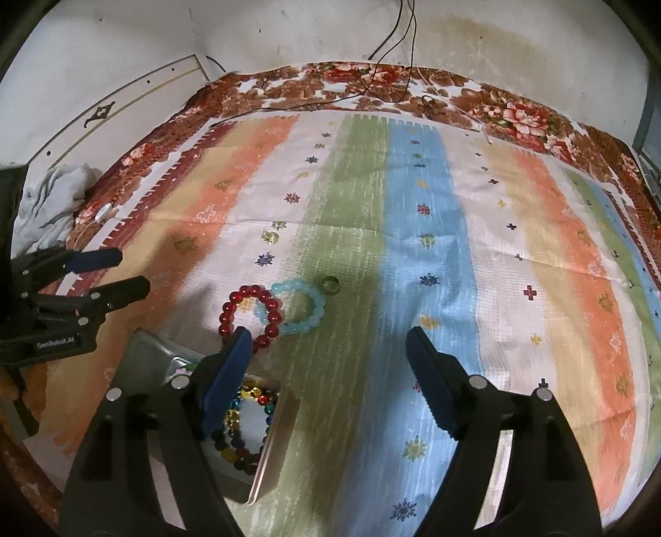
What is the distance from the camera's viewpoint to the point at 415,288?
0.258 metres

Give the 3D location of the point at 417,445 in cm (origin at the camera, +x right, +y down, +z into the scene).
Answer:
(7.1, 14.6, 16.1)

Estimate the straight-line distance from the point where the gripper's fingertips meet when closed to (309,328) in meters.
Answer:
0.115

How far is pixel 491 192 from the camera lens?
35.5cm

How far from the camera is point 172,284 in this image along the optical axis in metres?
0.271

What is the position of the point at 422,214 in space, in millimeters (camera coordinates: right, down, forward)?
(125, -72, 325)

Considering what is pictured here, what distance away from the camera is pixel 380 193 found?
0.358 metres

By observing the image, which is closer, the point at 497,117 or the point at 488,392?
the point at 488,392

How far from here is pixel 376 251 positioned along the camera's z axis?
0.957 feet

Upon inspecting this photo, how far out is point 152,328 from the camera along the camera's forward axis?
23.1 cm

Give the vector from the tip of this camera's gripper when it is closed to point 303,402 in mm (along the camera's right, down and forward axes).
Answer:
(-24, 81, 67)

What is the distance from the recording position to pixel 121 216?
1.243 feet

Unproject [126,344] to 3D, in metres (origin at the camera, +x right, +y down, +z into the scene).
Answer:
(-0.239, 0.090, 0.215)

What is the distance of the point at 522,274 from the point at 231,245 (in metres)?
0.377

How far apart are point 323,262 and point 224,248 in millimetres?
131

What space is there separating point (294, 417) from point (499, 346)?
0.684 feet

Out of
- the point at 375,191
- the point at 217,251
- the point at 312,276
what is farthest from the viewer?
the point at 375,191

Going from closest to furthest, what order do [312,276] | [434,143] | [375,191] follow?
[312,276] → [375,191] → [434,143]

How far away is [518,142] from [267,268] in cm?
72.9

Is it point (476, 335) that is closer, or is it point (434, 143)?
point (476, 335)

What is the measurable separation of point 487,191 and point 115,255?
20.12 inches

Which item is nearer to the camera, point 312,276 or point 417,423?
point 417,423

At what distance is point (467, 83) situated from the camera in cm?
60.4

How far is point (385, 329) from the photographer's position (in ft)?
0.762

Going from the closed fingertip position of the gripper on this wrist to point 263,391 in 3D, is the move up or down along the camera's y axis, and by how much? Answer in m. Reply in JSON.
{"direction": "down", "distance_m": 0.067}

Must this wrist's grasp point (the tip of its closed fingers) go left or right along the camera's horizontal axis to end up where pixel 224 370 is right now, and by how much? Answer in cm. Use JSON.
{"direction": "left", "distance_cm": 4.0}

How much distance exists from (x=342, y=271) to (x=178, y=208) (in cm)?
30.7
